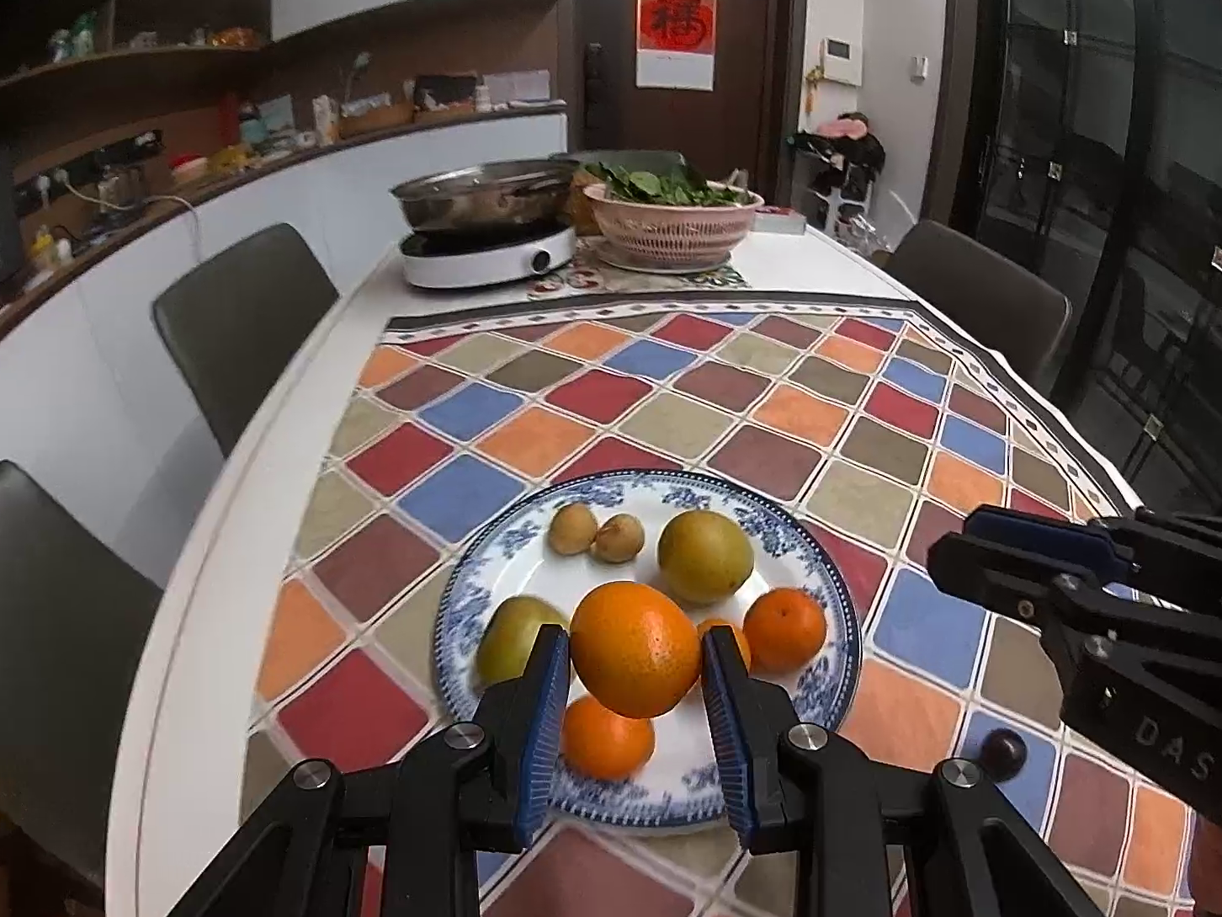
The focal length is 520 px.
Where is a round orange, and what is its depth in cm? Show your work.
Location: (633, 645)
Endpoints: (593, 695), (671, 601)
Size in pixels = √((671 - 593)² + (695 - 601)²) = 122 px
Real size ≈ 2.8 cm
Distance from the camera = focal length × real size / size in pixels = 520 × 2.8 / 122 = 11.9 cm
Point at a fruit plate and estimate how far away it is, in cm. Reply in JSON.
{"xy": [507, 558], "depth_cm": 28.6}
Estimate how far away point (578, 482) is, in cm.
32.7
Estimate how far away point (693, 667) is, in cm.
11.4
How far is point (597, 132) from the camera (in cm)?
172.9
